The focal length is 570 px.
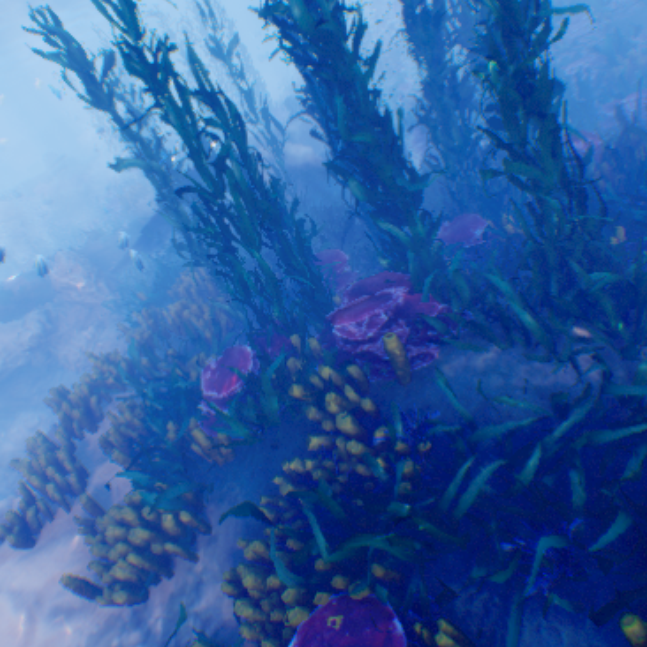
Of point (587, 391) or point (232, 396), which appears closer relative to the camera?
point (587, 391)

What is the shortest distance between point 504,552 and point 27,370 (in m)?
16.9

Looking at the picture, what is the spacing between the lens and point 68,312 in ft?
55.4

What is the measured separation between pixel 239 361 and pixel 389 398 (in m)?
2.24

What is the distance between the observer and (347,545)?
4911 mm

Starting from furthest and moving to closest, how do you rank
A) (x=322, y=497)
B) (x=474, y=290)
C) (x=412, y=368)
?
(x=474, y=290) → (x=412, y=368) → (x=322, y=497)

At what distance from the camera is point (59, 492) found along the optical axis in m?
8.43

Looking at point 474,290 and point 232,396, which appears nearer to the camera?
point 232,396

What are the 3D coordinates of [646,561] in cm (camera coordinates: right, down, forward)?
(242, 176, 477)

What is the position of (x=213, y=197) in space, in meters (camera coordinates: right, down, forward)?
(-1.43, -1.63, 6.99)

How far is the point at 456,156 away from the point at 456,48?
1397 centimetres

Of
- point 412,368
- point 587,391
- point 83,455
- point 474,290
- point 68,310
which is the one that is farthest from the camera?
point 68,310

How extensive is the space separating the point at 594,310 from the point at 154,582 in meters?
6.15

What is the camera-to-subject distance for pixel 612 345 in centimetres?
588

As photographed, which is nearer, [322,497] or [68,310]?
[322,497]

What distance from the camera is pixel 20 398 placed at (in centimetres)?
1826

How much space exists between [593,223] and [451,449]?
9.47 feet

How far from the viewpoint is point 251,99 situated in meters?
12.7

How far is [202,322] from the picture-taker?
35.2ft

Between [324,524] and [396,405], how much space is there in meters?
1.39

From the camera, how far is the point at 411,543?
467 centimetres

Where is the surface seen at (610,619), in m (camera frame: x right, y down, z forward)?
(2.06, 2.11, 4.61)

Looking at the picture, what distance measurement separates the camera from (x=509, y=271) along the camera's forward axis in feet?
27.3
